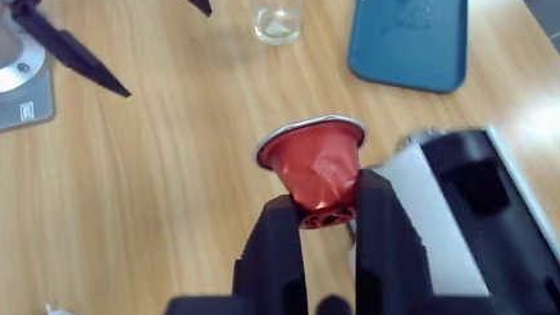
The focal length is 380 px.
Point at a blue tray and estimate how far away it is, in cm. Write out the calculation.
Location: (410, 28)
Edges: (355, 16), (466, 35)
Size in pixels = sqrt((466 - 355)**2 + (35 - 16)**2) = 113 px
Physical size ~ 16.9 cm
Distance from the camera = focal length * physical size / size in pixels = 380 * 16.9 / 113 = 56.8 cm
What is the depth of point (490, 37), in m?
0.58
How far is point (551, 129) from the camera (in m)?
0.53
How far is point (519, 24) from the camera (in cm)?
59.3
